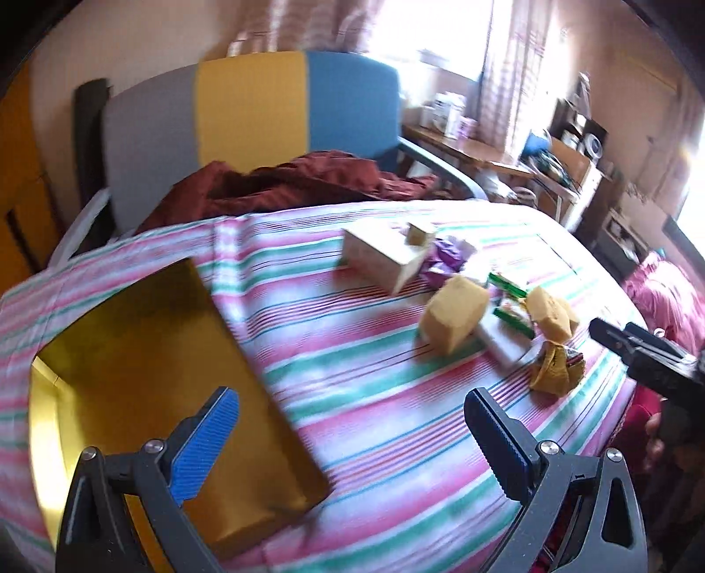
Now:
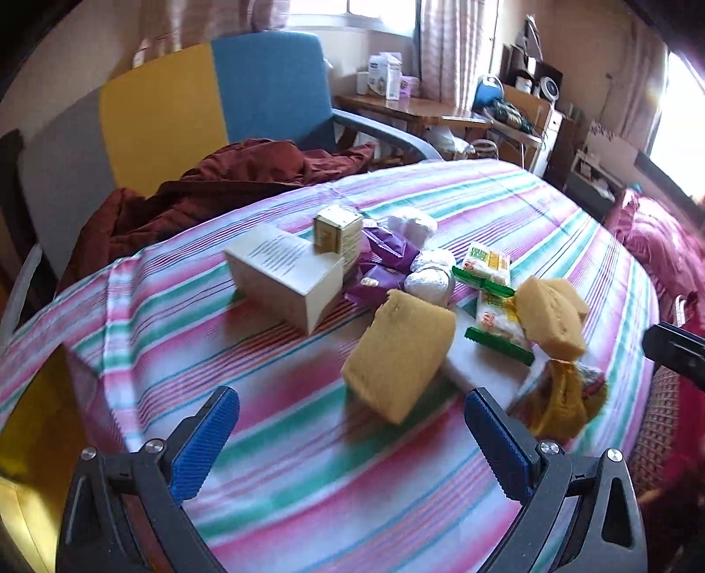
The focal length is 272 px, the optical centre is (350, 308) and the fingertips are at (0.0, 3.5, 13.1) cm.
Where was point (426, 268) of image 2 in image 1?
[470, 271]
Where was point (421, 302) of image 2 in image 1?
[472, 283]
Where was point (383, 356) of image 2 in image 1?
[447, 308]
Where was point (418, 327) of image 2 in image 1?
[469, 295]
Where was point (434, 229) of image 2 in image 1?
[479, 249]
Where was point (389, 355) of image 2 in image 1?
[451, 309]
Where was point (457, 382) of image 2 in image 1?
[484, 340]
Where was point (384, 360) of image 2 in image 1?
[447, 311]
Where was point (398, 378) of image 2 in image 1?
[454, 324]
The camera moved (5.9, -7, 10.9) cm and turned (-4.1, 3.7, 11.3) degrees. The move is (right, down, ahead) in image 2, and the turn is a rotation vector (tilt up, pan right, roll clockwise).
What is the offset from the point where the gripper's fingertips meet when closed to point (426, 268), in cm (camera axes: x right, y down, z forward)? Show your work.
Match in image 1: (470, 271)
Lens distortion: too large to triangulate
Estimated depth ≈ 23.2 cm
Right of the camera ≈ 6.7 cm
Down from the camera ≈ -3.5 cm
Offset = (right, down, depth) - fingertips = (6.7, -3.5, 23.2) - (0.0, 3.5, 13.1) = (6.7, -7.0, 10.1) cm
Between the fingers? no
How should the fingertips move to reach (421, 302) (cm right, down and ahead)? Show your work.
Match in image 1: (472, 283)
Lens distortion: too large to triangulate
Estimated depth ≈ 17.7 cm
Right of the camera = (x - centre x) × depth / focal length = (421 - 350) × 17.7 / 272 = 4.6 cm
Down from the camera = (y - centre y) × depth / focal length = (302 - 308) × 17.7 / 272 = -0.4 cm
Offset = (right, down, depth) - fingertips = (4.6, -0.4, 17.7) - (0.0, 3.5, 13.1) = (4.6, -3.9, 4.6) cm
Between the fingers? no
